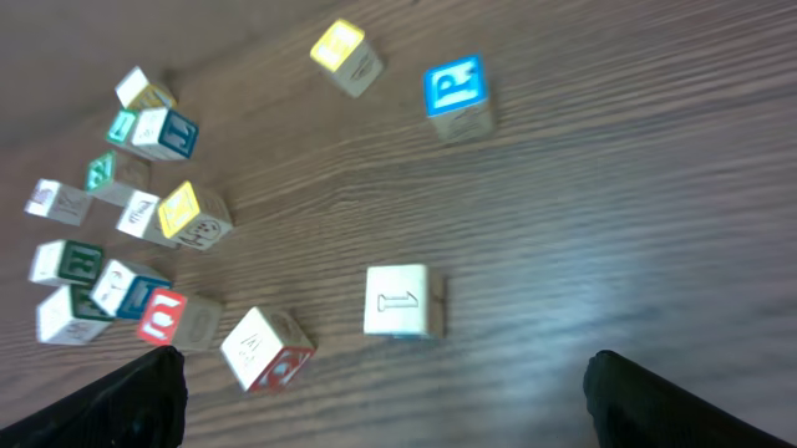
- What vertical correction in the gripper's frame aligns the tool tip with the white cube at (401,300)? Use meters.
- 0.035 m down
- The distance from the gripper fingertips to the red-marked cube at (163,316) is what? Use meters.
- around 0.195 m
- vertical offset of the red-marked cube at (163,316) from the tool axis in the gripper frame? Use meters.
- 0.077 m down
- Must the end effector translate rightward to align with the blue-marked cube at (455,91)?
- yep
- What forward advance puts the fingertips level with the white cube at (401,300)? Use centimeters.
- around 7.7 cm
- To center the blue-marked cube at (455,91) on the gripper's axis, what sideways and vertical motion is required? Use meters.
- 0.029 m to the right, 0.046 m up
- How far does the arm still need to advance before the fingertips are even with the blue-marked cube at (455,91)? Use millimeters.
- around 141 mm
